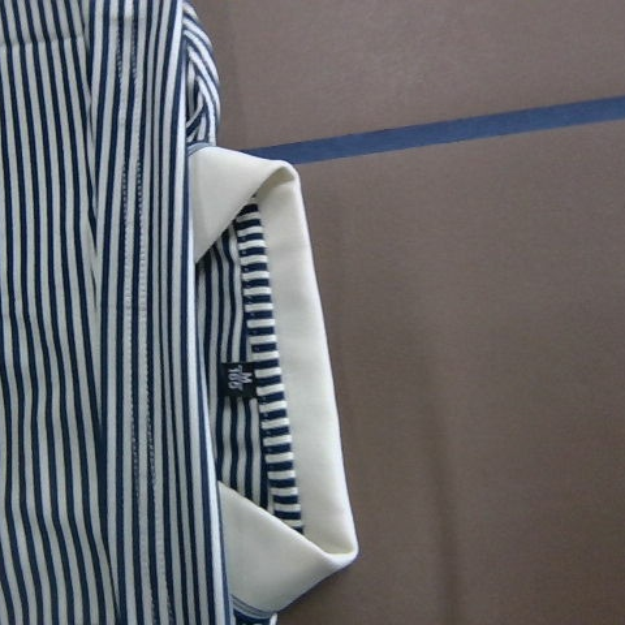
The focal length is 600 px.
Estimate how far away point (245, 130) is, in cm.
26.4
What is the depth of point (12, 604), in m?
0.240
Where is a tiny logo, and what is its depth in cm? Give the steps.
Location: (236, 374)
Opposite edges: (220, 380), (254, 380)
Size in pixels = 254 − 220 = 34 px
Real size ≈ 1.4 cm
Depth = focal length × real size / size in pixels = 600 × 1.4 / 34 = 24.7 cm
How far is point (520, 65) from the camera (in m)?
0.259
